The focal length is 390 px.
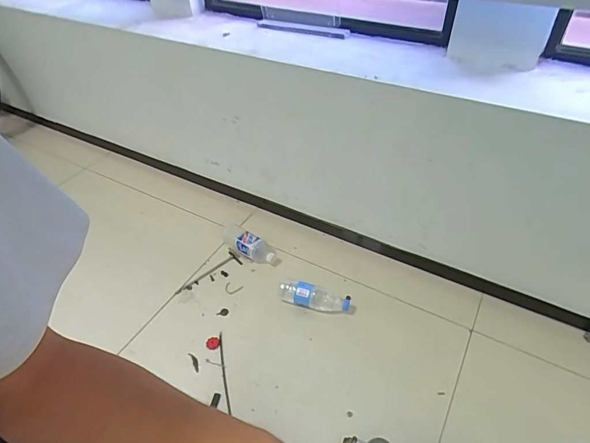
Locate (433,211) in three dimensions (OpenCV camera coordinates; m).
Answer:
(0.393, -0.027, 1.116)

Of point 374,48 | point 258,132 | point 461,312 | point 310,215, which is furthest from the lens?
point 310,215

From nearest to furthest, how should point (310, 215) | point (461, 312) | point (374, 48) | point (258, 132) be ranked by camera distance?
1. point (374, 48)
2. point (461, 312)
3. point (258, 132)
4. point (310, 215)

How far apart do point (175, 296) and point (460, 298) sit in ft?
2.759

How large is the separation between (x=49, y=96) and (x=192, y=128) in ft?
2.208

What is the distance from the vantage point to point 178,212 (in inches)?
57.20

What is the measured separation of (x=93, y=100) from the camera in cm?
151.4

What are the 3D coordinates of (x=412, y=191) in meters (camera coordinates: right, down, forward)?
(0.330, -0.085, 1.104)

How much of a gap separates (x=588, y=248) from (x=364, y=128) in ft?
2.099

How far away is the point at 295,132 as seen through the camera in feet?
3.706

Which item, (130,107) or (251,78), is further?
(130,107)

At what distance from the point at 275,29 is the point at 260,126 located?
10.65 inches

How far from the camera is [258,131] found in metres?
1.211

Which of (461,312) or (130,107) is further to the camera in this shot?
(130,107)

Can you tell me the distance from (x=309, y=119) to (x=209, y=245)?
22.23 inches

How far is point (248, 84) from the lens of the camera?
106.9 centimetres

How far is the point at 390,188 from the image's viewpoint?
1.133 meters

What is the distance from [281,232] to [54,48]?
107.5 centimetres

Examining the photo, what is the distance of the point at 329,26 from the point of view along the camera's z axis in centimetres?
109.1

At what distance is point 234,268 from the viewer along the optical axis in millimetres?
1244

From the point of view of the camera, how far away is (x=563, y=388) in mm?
936

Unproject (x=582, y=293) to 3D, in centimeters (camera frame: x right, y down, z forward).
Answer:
(76.7, 19.2, 104.5)

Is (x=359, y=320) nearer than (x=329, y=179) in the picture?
Yes
